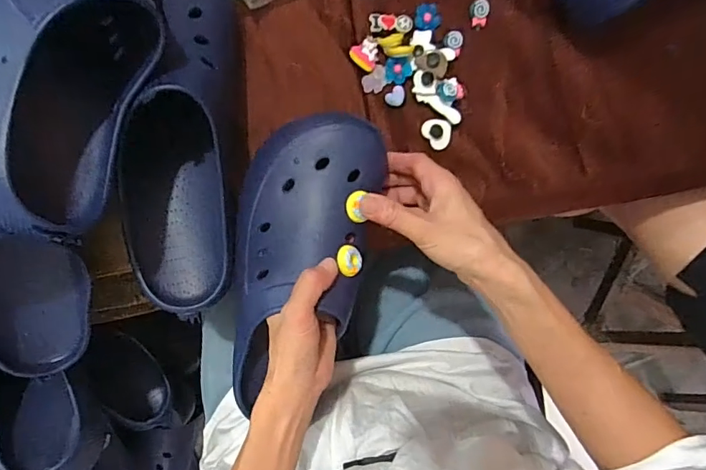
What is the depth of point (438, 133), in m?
0.445
